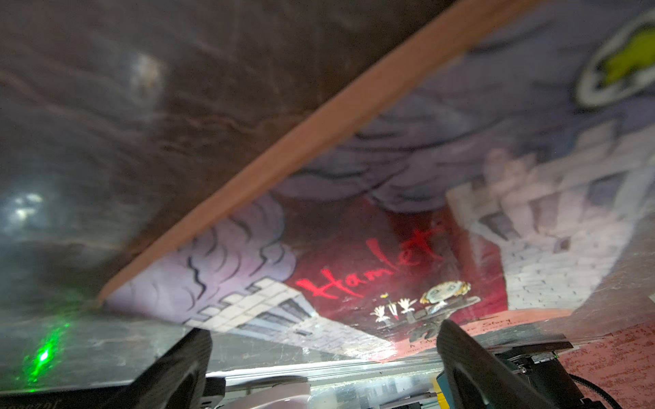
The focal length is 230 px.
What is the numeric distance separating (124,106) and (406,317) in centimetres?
12.7

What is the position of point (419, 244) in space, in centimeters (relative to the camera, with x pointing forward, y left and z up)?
(6.3, -2.6, -1.1)

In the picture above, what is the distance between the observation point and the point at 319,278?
0.071 metres

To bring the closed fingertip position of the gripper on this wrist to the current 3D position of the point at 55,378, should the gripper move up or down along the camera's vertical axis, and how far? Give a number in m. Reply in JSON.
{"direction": "down", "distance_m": 0.025}

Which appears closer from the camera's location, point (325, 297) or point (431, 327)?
point (325, 297)

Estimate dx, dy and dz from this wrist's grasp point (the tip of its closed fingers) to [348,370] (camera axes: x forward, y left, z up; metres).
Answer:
(0.131, -0.024, -0.102)

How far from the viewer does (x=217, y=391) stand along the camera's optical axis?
0.148 metres

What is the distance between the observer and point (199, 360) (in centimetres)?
8.6

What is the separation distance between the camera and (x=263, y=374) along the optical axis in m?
0.175

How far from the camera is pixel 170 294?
0.063 metres

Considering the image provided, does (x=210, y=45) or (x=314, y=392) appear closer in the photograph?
(x=210, y=45)

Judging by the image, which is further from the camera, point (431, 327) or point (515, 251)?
point (431, 327)

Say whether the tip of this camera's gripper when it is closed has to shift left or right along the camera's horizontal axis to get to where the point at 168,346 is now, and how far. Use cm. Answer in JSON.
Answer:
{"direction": "left", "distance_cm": 7.1}

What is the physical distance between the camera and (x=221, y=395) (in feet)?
0.495

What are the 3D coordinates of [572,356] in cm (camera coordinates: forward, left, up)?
(57.3, -61.6, -35.5)

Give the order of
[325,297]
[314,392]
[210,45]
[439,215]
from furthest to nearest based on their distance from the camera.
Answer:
[314,392] > [325,297] > [439,215] > [210,45]

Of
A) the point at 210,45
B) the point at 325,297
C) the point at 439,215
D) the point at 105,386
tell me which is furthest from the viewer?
the point at 105,386

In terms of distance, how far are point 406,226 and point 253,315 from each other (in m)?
0.062

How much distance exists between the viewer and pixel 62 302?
6.8 cm

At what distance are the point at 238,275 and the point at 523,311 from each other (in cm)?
15.9

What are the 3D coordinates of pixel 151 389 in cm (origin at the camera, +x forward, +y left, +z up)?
(6.4, 4.8, -4.8)

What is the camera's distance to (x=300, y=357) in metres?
0.159

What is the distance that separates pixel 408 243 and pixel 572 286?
96 mm

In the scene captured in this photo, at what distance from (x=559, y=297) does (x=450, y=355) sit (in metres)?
0.071

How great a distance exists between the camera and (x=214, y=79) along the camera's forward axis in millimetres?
36

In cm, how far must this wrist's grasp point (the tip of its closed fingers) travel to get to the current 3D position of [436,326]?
8.1

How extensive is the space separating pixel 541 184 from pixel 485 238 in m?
0.020
